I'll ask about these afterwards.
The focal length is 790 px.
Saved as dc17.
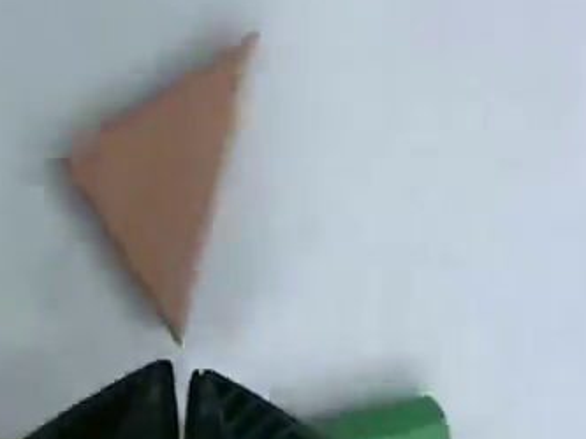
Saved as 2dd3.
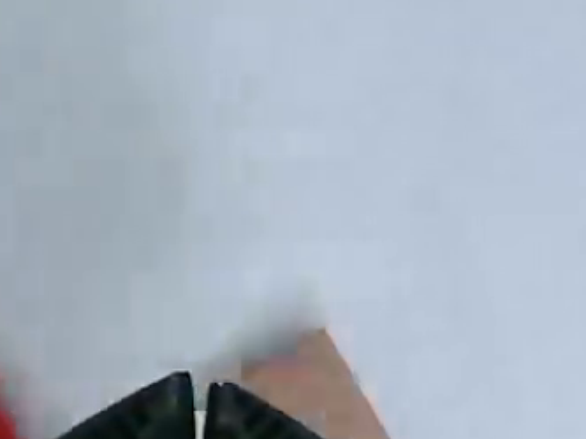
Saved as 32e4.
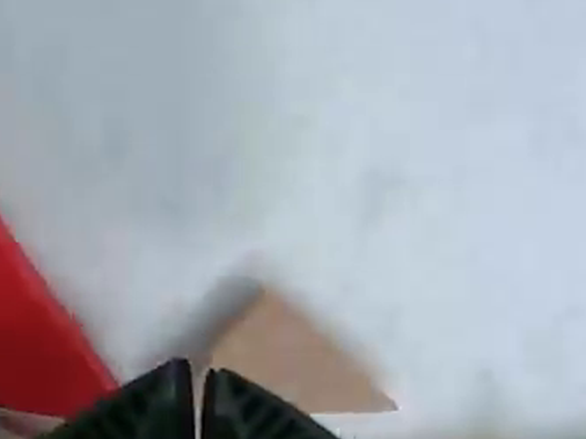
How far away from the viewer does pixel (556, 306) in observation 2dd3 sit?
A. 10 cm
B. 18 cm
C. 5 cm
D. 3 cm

B

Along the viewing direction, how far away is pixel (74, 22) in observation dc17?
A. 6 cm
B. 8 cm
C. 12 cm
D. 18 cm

C

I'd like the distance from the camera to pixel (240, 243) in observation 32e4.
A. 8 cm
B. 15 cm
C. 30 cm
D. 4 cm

B

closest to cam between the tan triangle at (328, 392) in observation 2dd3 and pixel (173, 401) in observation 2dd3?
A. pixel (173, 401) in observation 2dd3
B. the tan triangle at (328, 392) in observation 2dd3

A

